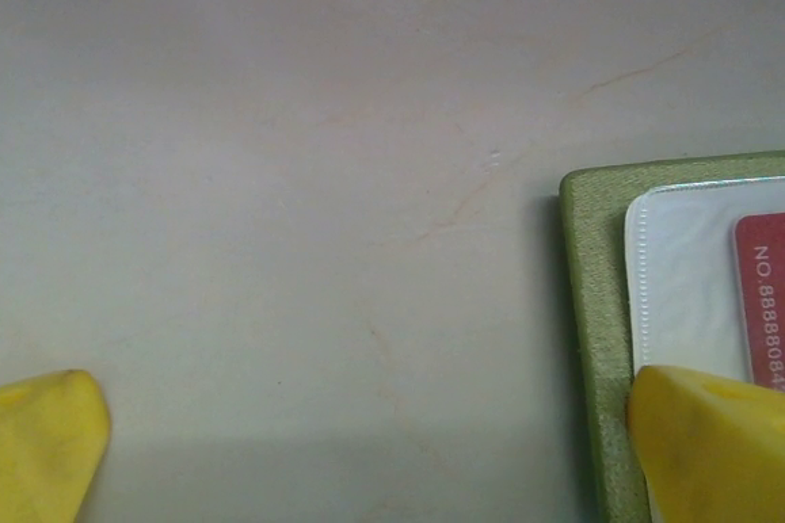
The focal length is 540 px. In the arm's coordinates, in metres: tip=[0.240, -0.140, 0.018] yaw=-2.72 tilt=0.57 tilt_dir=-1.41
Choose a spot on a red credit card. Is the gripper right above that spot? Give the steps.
Red credit card: at (759, 235)
Going straight down, the gripper lands at: (355, 386)
Gap right in the image: about 0.075 m
Gap up in the image: about 0.027 m
Image right, in the arm's axes = (cos(yaw), sin(yaw)) = (cos(-2.72), sin(-2.72)) = (-0.912, -0.409)
Image up, in the arm's axes = (-sin(yaw), cos(yaw)) = (0.409, -0.912)
Move = gap right * image right + gap up * image up = 0.075 * (-0.912, -0.409) + 0.027 * (0.409, -0.912) = (-0.057, -0.055) m
Target = tip + move = (0.240, -0.140) + (-0.057, -0.055) = (0.183, -0.195) m
Distance to move = sqrt((-0.057)^2 + (-0.055)^2) = 0.079 m
Lined up (within 0.02 m)? 0.079 >= 0.02, so no
